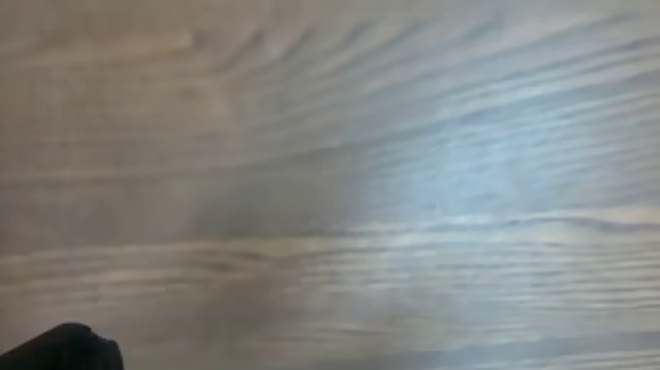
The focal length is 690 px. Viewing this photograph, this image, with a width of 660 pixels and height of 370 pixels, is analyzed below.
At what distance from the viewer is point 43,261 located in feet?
1.34

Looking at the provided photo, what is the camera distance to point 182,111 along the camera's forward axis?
0.41 m

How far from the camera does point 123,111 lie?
414mm

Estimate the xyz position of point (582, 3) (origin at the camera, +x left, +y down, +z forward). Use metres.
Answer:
(-0.157, -0.113, 0.402)

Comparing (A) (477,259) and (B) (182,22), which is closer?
(A) (477,259)

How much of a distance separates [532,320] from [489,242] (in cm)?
5.0

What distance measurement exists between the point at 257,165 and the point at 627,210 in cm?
21.8

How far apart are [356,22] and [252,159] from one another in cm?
10.2

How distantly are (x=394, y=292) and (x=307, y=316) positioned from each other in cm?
5.0

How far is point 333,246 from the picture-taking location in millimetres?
398

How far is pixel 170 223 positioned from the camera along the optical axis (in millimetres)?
406

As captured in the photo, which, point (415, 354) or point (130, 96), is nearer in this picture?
point (415, 354)

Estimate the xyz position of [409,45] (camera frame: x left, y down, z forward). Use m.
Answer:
(-0.048, -0.084, 0.407)

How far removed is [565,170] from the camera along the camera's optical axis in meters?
0.39

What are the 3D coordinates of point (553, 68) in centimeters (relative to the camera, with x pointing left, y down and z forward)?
(-13.6, -7.0, 40.0)

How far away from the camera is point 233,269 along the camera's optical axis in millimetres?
401

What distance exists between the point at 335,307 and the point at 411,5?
0.602 ft

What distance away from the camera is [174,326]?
1.314 ft

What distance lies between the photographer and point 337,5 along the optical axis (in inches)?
16.25

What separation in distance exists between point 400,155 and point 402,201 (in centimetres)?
2.7
